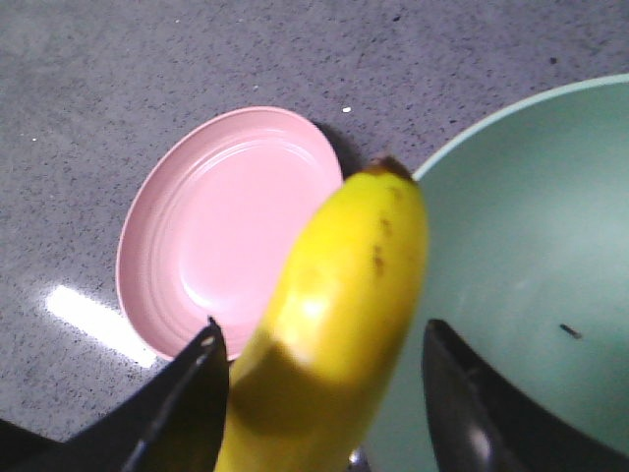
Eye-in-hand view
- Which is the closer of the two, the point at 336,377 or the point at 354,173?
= point at 336,377
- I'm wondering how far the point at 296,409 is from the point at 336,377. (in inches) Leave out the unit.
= 0.5
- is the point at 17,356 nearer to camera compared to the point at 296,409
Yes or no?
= No
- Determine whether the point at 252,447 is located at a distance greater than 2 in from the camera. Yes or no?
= Yes
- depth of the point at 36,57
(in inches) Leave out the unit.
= 26.4
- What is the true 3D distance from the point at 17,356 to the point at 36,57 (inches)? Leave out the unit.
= 17.3
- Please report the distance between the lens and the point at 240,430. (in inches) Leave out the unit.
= 4.4
